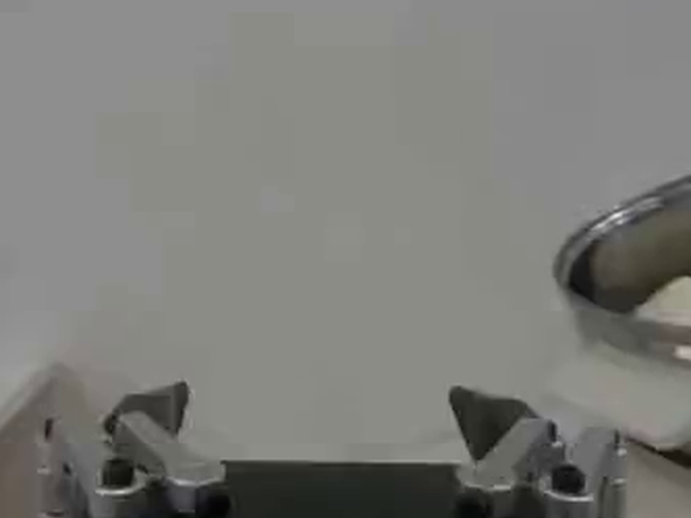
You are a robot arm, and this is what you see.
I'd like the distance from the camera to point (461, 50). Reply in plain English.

From the viewpoint of this photo, point (461, 50) is 635 mm away.

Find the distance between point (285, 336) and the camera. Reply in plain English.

From the viewpoint of this photo, point (285, 336) is 701 mm away.

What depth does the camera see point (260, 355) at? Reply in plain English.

The camera sees point (260, 355) at a depth of 706 mm.

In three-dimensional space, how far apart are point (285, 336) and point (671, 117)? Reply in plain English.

The distance separating point (285, 336) and point (671, 117) is roughly 421 mm.

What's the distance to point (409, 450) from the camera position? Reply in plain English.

The distance between the camera and point (409, 450) comes out to 720 mm.

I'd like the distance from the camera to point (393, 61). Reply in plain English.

The estimated depth of point (393, 61) from the camera is 636 mm.

